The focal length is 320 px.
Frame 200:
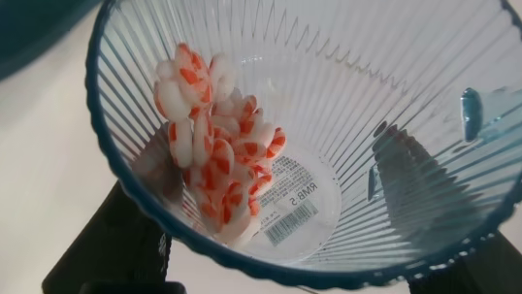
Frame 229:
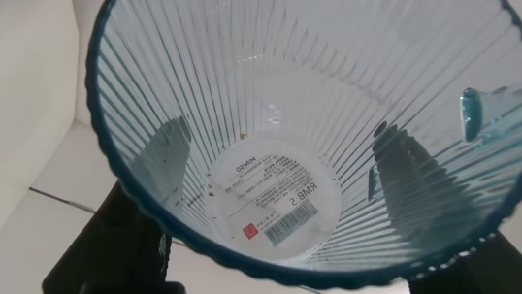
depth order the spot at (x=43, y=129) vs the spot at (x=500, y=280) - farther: The spot at (x=43, y=129)
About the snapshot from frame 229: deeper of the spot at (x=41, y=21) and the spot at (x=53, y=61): The spot at (x=53, y=61)
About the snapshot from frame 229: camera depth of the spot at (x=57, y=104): 0.453 m
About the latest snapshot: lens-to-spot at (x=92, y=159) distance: 0.579 m
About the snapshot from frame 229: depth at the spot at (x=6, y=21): 0.236 m
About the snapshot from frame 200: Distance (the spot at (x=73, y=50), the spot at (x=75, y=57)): 0.008 m
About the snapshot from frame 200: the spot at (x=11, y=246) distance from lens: 0.299 m
